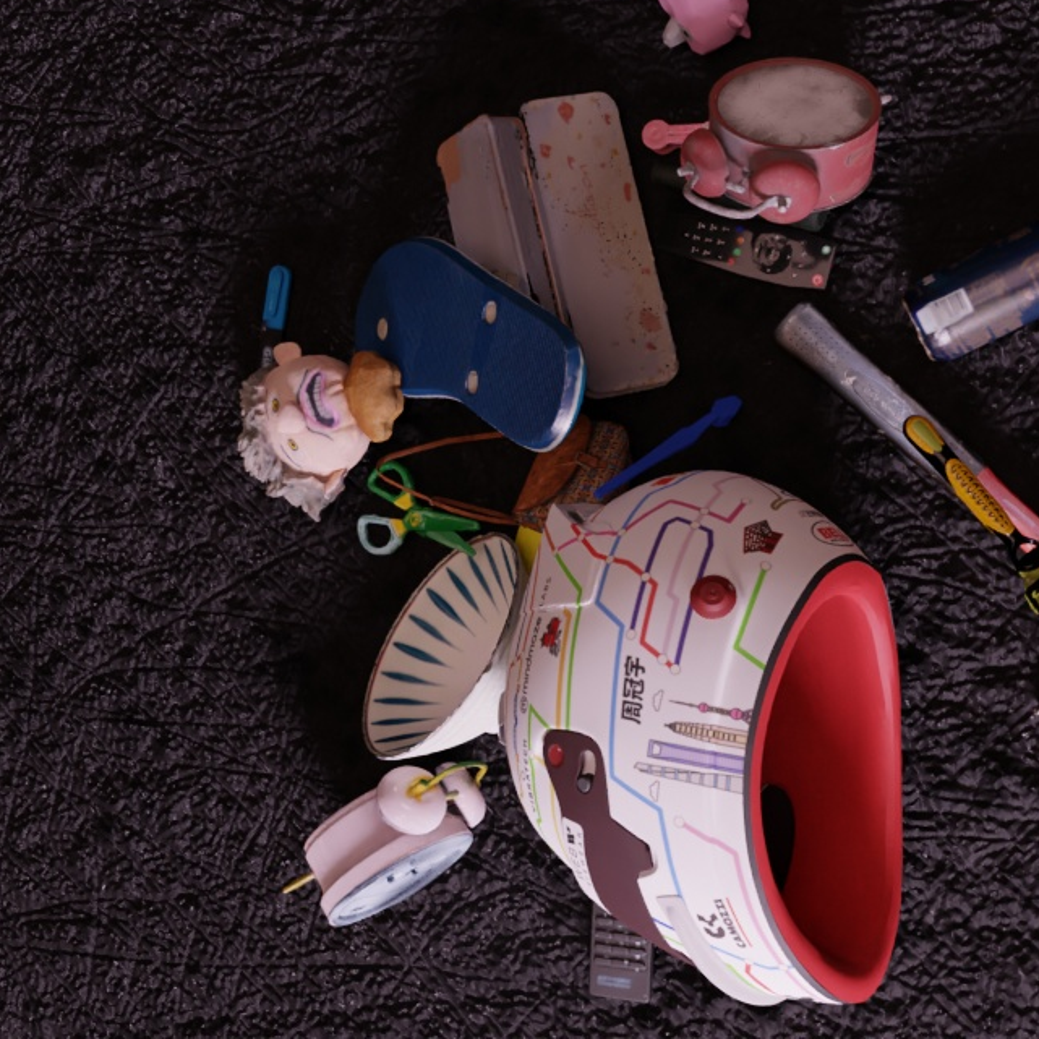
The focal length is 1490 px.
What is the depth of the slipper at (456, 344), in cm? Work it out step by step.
Edges: (367, 279), (576, 421)
Physical size across the view ≈ 17.3 cm
Size in the image = √((576 − 367)² + (421 − 279)²) = 253 px
Distance from the camera = focal length × physical size / size in the image = 1490 × 17.3 / 253 = 101.9 cm
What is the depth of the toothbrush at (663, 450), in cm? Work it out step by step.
Edges: (601, 501), (740, 399)
Physical size across the view ≈ 11.1 cm
Size in the image = √((740 − 601)² + (501 − 399)²) = 172 px
Distance from the camera = focal length × physical size / size in the image = 1490 × 11.1 / 172 = 96.2 cm
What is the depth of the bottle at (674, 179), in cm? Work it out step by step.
Edges: (650, 176), (823, 229)
Physical size across the view ≈ 12.4 cm
Size in the image = √((823 − 650)² + (229 − 176)²) = 181 px
Distance from the camera = focal length × physical size / size in the image = 1490 × 12.4 / 181 = 102.1 cm
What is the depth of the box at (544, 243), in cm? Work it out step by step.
Edges: (532, 100), (606, 398)
Physical size across the view ≈ 22.0 cm
Size in the image = √((606 − 532)² + (398 − 100)²) = 307 px
Distance from the camera = focal length × physical size / size in the image = 1490 × 22.0 / 307 = 106.8 cm
